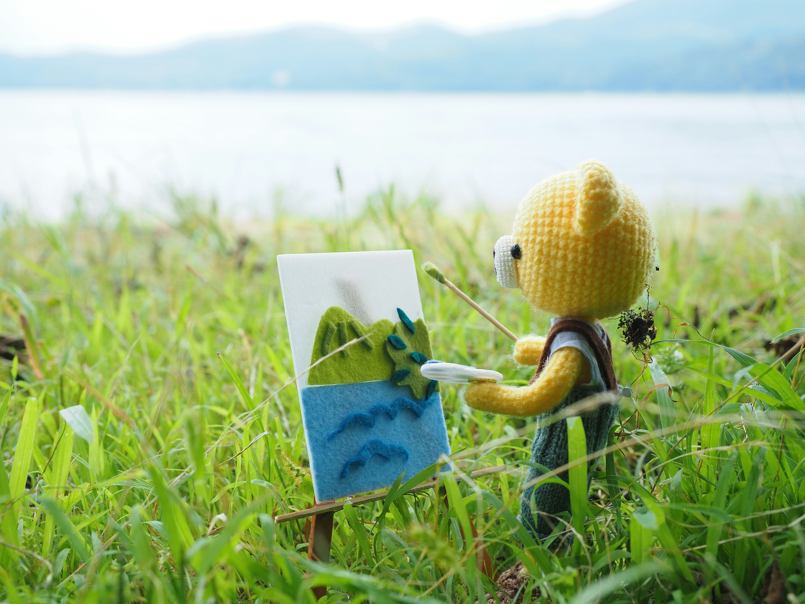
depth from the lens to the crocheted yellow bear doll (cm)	31.4
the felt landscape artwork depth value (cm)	34.4
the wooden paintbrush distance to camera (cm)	33.9
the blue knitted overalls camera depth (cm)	32.8
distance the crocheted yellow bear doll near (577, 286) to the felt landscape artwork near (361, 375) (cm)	10.1
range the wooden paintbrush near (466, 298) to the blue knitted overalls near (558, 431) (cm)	6.8
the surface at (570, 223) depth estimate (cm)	31.2
